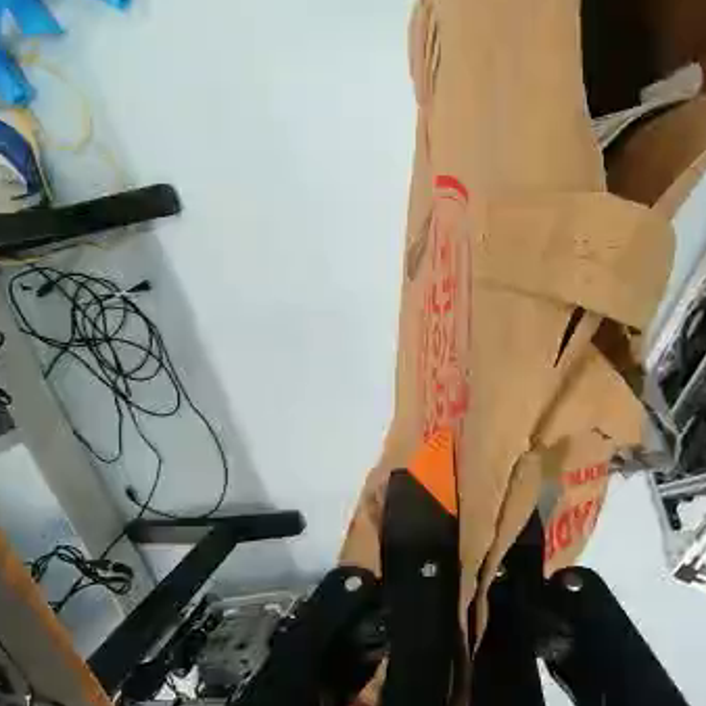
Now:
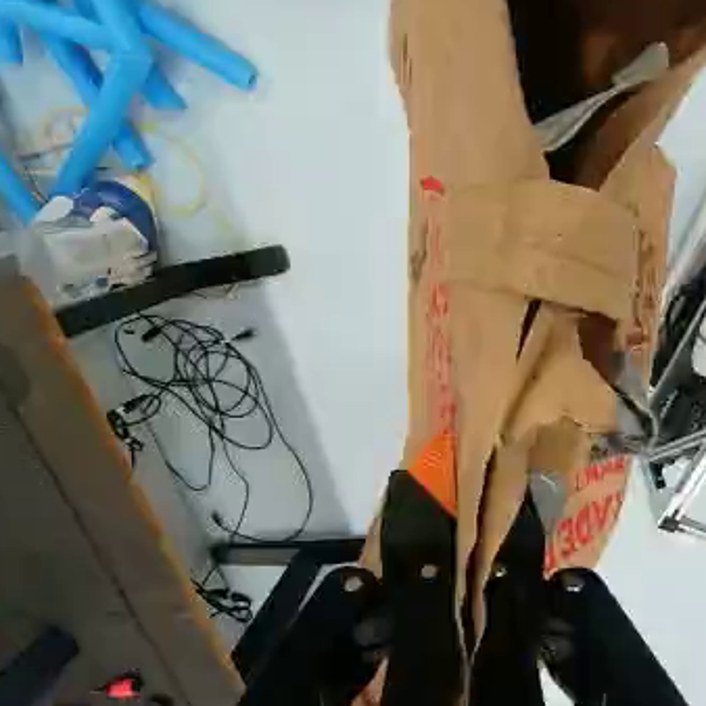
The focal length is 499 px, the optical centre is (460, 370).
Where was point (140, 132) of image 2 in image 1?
[19, 63]
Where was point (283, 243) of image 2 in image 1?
[171, 182]
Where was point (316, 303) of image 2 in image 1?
[212, 249]
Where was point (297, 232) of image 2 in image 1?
[186, 169]
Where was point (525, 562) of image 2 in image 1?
on the gripper
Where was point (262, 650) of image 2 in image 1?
[151, 626]
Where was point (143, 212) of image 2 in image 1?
[21, 148]
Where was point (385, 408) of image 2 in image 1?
[293, 366]
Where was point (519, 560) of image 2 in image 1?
on the gripper
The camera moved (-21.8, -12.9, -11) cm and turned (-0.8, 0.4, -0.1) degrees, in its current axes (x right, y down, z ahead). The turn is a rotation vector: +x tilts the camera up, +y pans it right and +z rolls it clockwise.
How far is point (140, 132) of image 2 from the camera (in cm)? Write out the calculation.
In image 1: (19, 63)
Lens distortion: too large to triangulate
Depth ≈ 115.2 cm
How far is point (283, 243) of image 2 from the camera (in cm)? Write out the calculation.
In image 1: (171, 182)
Lens distortion: small
With the camera's turn undone = (171, 182) rotated by (0.8, -0.4, 0.1) degrees = (165, 173)
Disparity in x = 165 − 283 = -118 px
Pixels from centre = 165 − 460 = -295 px
Depth = (focal length × move right − pixels from centre × move ahead) / disparity = (499 × (-21.8) − (-295) × (-11)) / (-118) = (-10878.2 − 3245) / (-118) = -14123.2 / (-118) = 119.7 cm
